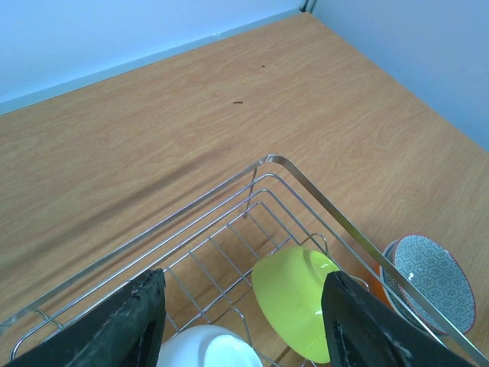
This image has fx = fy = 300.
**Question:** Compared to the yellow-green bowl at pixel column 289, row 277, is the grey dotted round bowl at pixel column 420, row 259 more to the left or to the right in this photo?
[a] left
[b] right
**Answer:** b

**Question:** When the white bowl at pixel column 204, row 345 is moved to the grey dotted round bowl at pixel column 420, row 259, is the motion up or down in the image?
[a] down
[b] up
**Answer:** b

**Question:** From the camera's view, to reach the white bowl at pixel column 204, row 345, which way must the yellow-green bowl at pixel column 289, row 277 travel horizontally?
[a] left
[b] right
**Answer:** a

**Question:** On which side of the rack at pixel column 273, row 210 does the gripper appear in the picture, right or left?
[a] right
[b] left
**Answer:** b

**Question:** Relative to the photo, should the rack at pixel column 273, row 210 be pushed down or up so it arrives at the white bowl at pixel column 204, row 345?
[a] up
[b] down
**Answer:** b

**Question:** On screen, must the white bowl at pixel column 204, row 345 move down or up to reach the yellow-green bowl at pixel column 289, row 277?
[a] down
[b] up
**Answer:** b

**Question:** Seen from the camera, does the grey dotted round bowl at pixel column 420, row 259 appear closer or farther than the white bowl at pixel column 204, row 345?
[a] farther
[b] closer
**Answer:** a

